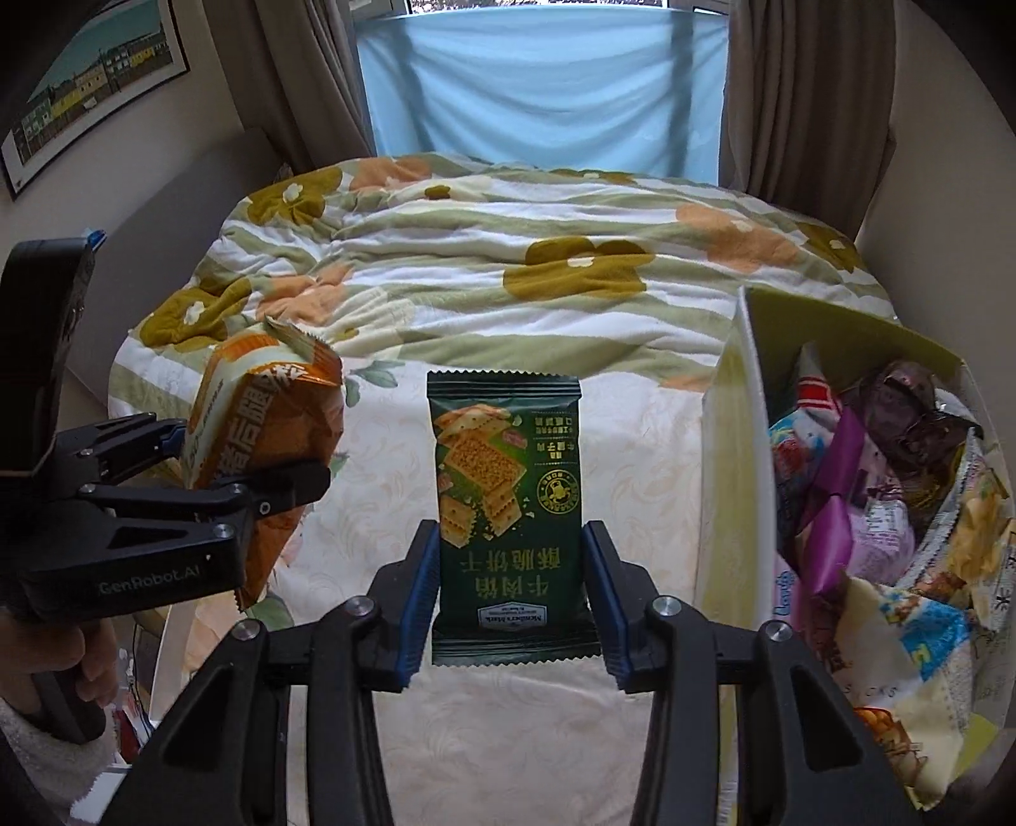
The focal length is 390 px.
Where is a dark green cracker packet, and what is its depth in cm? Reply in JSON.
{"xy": [509, 494], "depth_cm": 10.9}
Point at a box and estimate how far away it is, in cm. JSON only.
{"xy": [749, 394], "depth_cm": 16.5}
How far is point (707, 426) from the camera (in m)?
0.266
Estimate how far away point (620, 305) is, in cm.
59.5
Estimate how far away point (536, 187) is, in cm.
85.1
